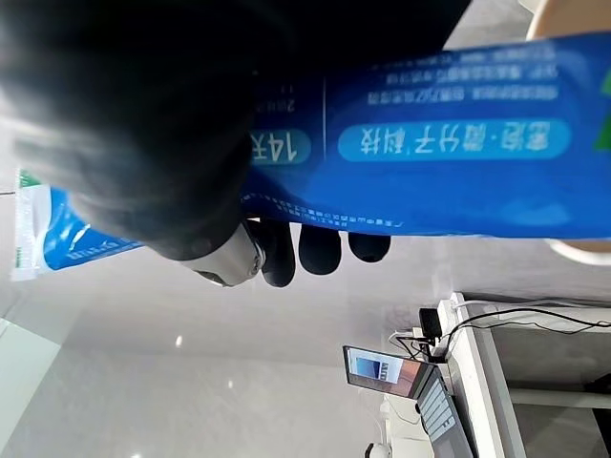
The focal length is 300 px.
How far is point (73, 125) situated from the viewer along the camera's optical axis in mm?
48

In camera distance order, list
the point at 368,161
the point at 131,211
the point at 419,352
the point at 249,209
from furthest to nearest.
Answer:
the point at 419,352
the point at 249,209
the point at 368,161
the point at 131,211

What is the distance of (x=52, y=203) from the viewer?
0.366ft

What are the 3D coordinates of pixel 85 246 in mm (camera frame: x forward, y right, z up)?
(111, -77, -1)

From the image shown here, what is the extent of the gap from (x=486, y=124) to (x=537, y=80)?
0.041 ft

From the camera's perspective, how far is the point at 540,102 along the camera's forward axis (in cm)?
6.7

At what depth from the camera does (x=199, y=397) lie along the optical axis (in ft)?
4.757

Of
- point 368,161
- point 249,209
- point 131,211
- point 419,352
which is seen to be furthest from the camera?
point 419,352

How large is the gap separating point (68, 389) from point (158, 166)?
2.018 meters

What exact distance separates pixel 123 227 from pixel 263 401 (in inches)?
60.60

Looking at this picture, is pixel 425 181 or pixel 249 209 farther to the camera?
pixel 249 209

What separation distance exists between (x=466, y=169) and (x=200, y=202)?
2.61 inches

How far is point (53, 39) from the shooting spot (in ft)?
0.132

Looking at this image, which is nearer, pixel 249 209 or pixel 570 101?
pixel 570 101

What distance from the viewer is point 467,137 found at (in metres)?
0.073

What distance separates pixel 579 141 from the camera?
0.068 metres

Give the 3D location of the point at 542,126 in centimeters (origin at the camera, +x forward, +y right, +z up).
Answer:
(6.9, 5.7, 2.7)

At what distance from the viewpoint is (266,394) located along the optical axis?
1424 millimetres

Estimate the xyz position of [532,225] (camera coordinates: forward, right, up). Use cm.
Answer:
(8.1, 6.5, 0.5)

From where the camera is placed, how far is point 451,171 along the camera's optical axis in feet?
0.257

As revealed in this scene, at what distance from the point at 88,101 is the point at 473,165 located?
82mm

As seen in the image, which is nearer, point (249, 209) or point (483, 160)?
point (483, 160)
